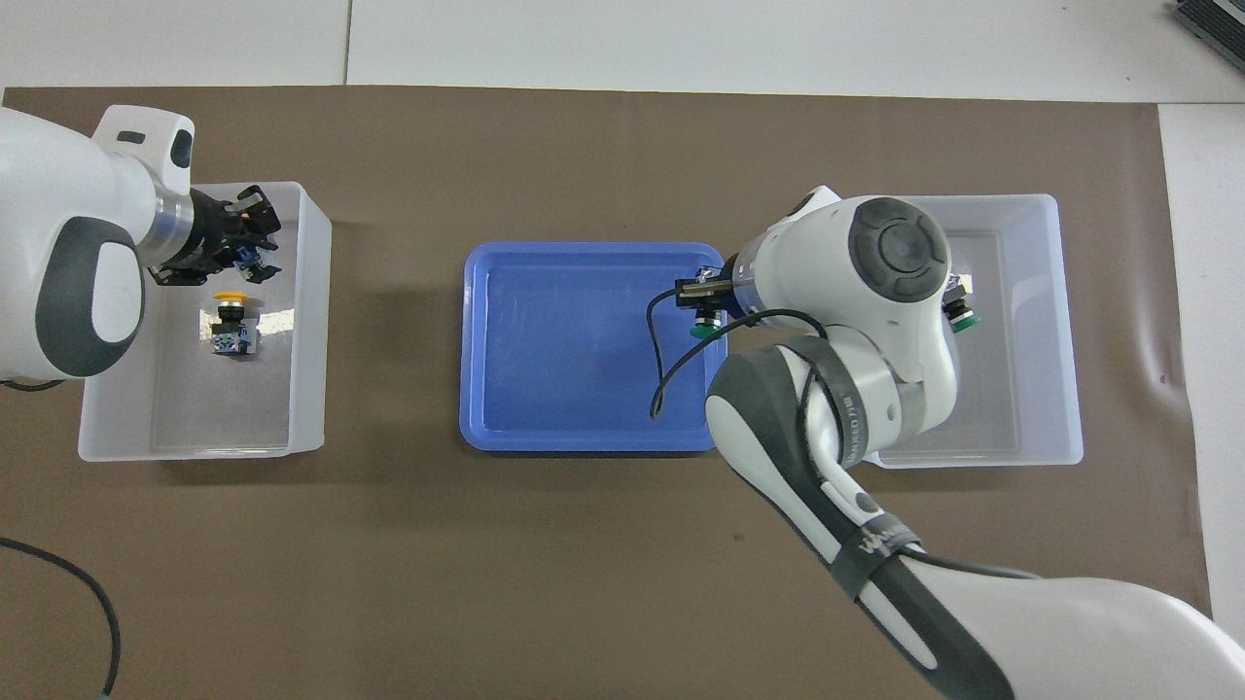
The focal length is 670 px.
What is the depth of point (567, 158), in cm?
92.3
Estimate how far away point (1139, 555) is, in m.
0.852
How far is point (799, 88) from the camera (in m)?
0.936
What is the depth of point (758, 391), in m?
0.438
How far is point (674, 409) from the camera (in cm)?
87.1
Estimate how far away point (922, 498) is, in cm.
85.7
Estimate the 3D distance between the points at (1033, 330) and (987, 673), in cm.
65.4
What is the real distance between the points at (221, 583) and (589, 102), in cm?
78.4
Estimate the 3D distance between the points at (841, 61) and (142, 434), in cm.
106.1
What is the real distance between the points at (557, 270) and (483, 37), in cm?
35.6
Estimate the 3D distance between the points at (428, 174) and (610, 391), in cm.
38.8
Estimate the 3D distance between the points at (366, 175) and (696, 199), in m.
0.450
